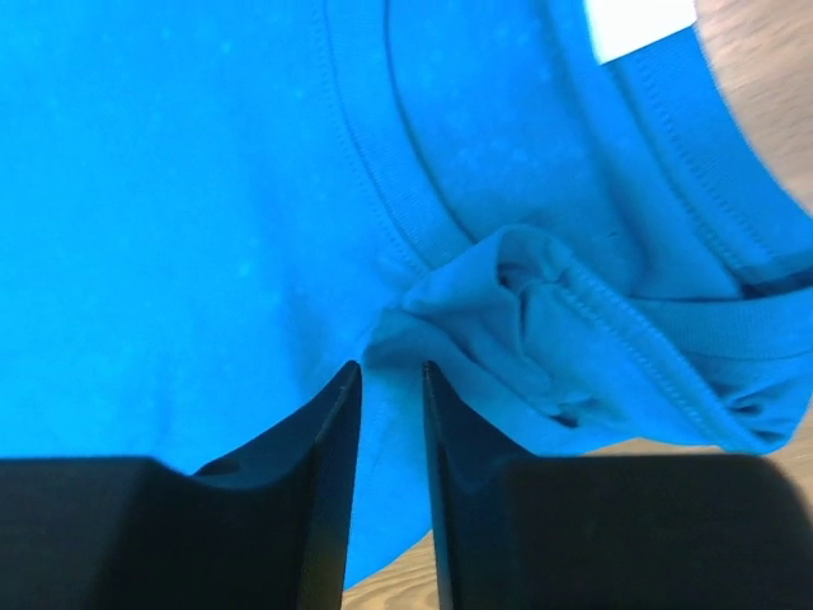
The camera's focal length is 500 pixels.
Suppose someone pokes the white neck label near (625, 26) so it slides left in the picture; does it go toward the centre or away from the centre of the frame?
Answer:
toward the centre
Using clock directions with 12 straight ahead, is the white neck label near (625, 26) nearer 3 o'clock or 9 o'clock for someone behind the camera facing the same way?
Answer:
3 o'clock
